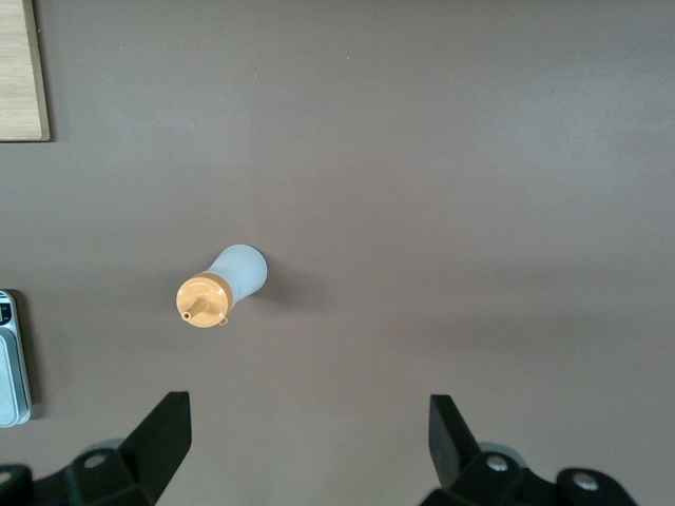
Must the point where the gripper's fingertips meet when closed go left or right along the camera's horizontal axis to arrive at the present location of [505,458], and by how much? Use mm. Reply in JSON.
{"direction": "right", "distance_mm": 54}

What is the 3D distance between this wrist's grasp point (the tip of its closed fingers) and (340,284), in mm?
403

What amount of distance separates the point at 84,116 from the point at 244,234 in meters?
0.259

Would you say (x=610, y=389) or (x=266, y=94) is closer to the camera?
(x=266, y=94)

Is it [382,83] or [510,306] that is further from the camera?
[510,306]

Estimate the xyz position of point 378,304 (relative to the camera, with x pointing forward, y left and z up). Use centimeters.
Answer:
(57.0, -5.3, -6.9)

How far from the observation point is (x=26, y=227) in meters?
0.563

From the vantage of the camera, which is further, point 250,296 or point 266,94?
point 250,296

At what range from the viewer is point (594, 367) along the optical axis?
57.9cm

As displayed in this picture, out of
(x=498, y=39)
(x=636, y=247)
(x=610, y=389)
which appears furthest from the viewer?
(x=610, y=389)

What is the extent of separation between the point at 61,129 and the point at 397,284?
0.495m

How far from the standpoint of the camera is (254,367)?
1.944 ft

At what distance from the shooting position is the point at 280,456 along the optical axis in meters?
0.619

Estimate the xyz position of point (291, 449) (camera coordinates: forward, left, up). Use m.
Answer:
(0.615, 0.073, -0.295)

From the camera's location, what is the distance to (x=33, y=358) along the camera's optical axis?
59.9 centimetres

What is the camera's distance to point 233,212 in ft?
1.809

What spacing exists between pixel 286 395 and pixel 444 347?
0.789 feet

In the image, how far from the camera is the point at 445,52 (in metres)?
0.508

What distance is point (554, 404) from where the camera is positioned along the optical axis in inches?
23.28

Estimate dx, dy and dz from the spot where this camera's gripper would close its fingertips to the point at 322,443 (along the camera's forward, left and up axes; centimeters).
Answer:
(44.8, 1.6, -22.4)

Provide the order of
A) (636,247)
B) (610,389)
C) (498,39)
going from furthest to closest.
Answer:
(610,389) → (636,247) → (498,39)

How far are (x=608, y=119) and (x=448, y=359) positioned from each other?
380 millimetres

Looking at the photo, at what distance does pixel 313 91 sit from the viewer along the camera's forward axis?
52.0 centimetres

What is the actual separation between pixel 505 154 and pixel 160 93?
0.455 meters

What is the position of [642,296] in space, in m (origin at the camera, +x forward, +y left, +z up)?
(0.559, -0.419, -0.058)

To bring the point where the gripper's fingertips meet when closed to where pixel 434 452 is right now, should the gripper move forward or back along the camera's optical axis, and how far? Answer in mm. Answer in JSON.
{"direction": "back", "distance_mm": 26}

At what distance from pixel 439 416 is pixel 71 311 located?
61.8 centimetres
